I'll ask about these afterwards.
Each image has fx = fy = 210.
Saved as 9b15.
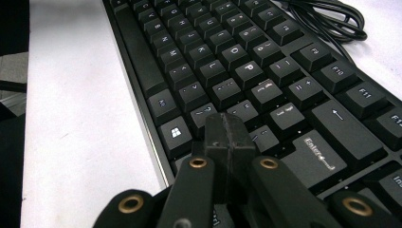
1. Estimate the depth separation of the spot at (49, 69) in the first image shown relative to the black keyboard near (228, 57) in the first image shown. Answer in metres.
0.057 m
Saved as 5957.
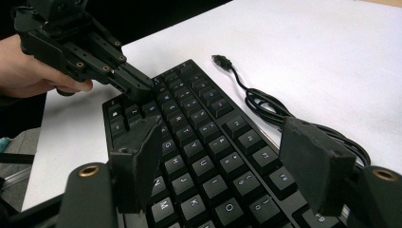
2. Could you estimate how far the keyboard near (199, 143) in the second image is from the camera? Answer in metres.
0.169 m
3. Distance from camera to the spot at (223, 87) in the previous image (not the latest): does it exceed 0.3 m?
Nope
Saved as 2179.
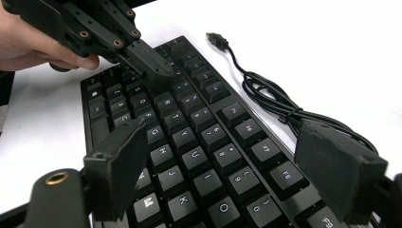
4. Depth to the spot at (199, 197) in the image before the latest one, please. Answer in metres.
0.137 m
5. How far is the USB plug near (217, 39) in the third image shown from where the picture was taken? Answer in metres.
0.241 m
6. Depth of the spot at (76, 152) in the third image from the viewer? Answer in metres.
0.179 m
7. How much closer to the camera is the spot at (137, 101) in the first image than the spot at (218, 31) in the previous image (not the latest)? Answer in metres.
0.211 m
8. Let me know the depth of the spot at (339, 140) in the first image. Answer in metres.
0.098 m
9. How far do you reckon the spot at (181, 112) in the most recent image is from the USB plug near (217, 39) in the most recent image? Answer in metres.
0.122 m
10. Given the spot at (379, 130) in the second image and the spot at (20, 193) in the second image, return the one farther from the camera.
The spot at (20, 193) in the second image
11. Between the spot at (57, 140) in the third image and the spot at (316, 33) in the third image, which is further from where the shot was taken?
The spot at (316, 33) in the third image
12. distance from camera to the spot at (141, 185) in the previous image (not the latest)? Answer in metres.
0.069 m
